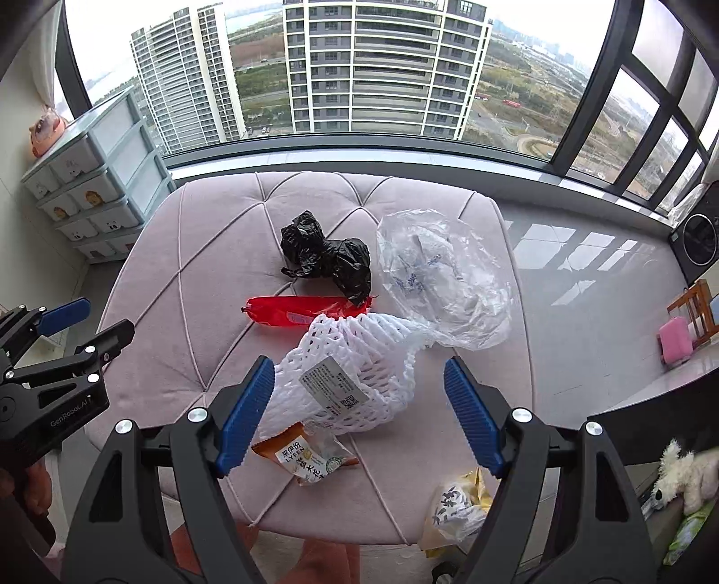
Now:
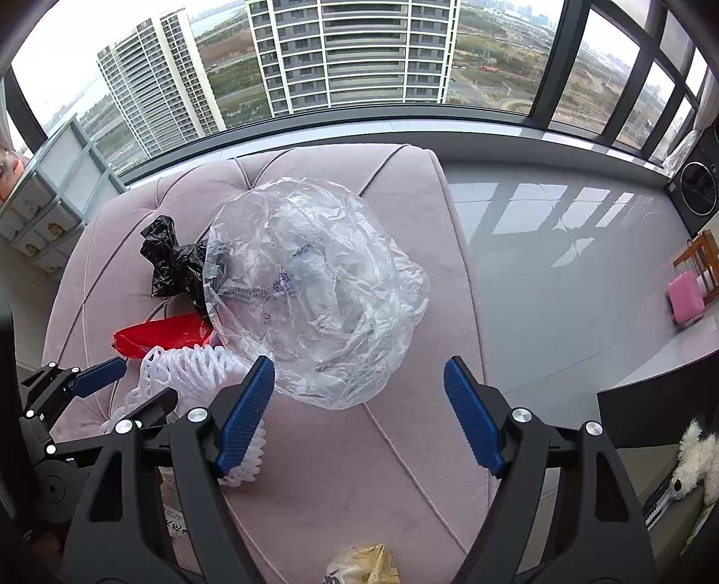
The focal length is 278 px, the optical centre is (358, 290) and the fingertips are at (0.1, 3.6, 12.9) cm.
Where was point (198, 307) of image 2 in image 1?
[345, 289]
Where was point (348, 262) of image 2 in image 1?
[472, 271]
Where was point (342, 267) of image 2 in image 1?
[466, 274]
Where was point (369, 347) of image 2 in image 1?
[485, 322]
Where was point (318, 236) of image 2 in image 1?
[444, 252]
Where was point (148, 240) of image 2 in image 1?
[298, 228]
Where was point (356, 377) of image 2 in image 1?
[476, 340]
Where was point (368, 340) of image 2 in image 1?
[485, 318]
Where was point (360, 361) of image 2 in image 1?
[479, 330]
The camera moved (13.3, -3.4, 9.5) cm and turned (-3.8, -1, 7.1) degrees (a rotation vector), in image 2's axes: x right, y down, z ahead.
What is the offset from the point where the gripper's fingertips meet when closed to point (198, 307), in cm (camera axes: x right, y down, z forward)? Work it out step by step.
Match in image 1: (345, 289)
Lens distortion: too large to triangulate
Depth: about 21.4 cm
Right of the camera: about -14.0 cm
Down from the camera: about 1.5 cm
Offset = (right, down, depth) - fingertips = (-14.0, 1.5, 21.4) - (0.1, 3.6, 12.9) = (-14.1, -2.1, 8.5) cm
If I closed now, would that point be between the fingertips? no
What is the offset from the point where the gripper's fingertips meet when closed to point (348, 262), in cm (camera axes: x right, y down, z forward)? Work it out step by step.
Match in image 1: (472, 271)
Lens distortion: too large to triangulate
Depth: about 18.7 cm
Right of the camera = (x - centre x) * depth / focal length = (348 - 358) * 18.7 / 278 = -0.7 cm
Down from the camera = (y - centre y) * depth / focal length = (262 - 290) * 18.7 / 278 = -1.9 cm
Offset = (right, down, depth) - fingertips = (-0.7, -1.9, 18.7) - (0.1, 3.6, 12.9) = (-0.8, -5.5, 5.8) cm
If I closed now, would that point be between the fingertips? no
